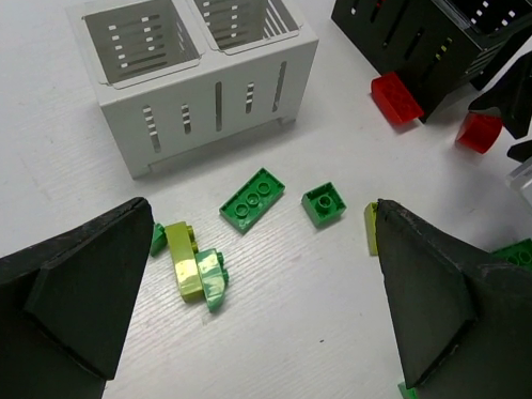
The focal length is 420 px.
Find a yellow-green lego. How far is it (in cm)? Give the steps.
Pixel: (182, 243)
Edges: (177, 224), (196, 299)
Size in the image = sqrt((196 - 177)**2 + (299 - 224)**2) = 77 px
True size ~ 6.8 cm
Depth = focal length * true size / size in the image = 420 * 6.8 / 77 = 37.1 cm
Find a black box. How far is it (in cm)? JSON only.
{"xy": [426, 6], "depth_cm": 41.1}
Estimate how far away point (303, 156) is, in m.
0.458
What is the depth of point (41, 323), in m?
0.081
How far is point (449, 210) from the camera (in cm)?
45.0
